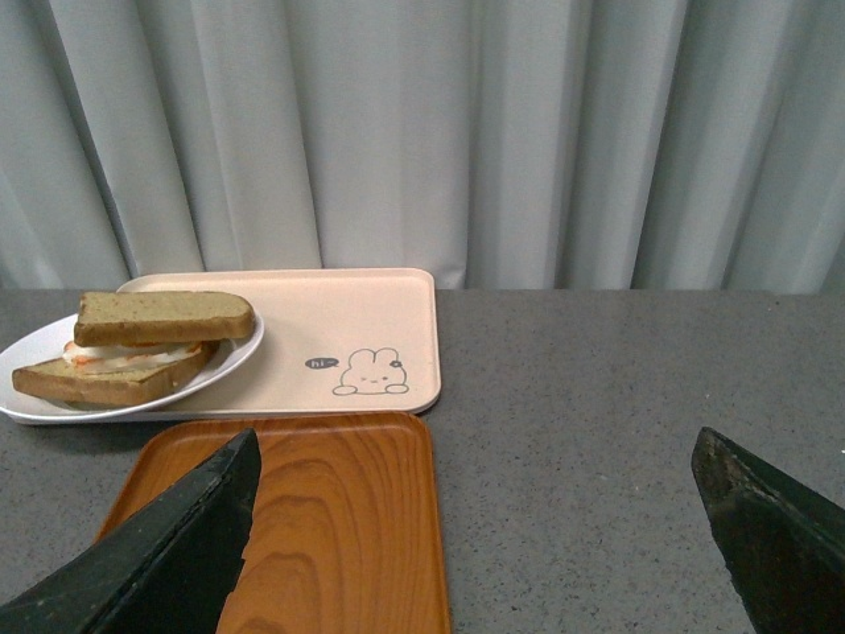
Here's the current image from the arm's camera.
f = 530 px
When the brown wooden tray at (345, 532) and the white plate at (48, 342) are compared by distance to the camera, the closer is the brown wooden tray.
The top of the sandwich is 75 mm above the table.
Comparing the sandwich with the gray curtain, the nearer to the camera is the sandwich.
